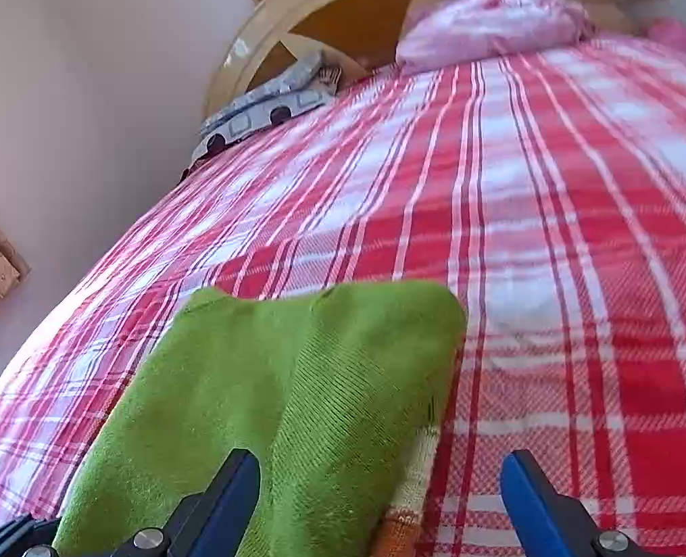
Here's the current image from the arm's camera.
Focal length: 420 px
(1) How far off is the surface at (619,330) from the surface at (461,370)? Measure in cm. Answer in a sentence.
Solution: A straight line from the surface at (461,370) to the surface at (619,330) would be 8.2 centimeters long.
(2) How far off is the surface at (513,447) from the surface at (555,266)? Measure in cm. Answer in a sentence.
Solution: A straight line from the surface at (555,266) to the surface at (513,447) would be 11.9 centimeters long.
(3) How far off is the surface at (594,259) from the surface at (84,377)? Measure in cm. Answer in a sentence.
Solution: A straight line from the surface at (84,377) to the surface at (594,259) would be 51.3 centimeters long.
